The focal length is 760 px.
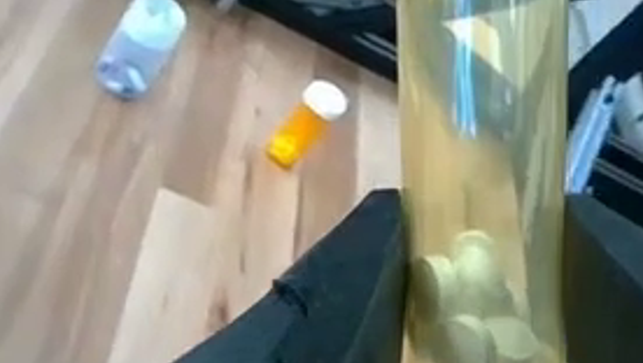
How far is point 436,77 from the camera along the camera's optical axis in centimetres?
9.6

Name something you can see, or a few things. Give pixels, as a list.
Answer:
- pale clear bottle (478, 140)

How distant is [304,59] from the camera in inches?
23.64

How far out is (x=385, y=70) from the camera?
640 mm

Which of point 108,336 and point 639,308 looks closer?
point 639,308

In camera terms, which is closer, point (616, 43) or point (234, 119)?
point (234, 119)

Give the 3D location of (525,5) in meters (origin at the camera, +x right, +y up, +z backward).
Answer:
(0.026, 0.022, -0.091)

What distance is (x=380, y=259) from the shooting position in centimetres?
8.3

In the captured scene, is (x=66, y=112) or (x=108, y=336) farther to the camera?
(x=66, y=112)

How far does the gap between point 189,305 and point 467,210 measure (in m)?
0.342

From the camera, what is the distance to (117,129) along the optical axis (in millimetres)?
463

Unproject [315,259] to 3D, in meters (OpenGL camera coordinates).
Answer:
(0.000, -0.008, -0.083)

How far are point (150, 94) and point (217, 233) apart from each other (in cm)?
10.4

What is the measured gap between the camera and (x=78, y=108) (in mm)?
457

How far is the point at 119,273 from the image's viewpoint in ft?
1.347

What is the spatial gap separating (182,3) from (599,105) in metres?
0.357

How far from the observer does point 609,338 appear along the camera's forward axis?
3.16 inches
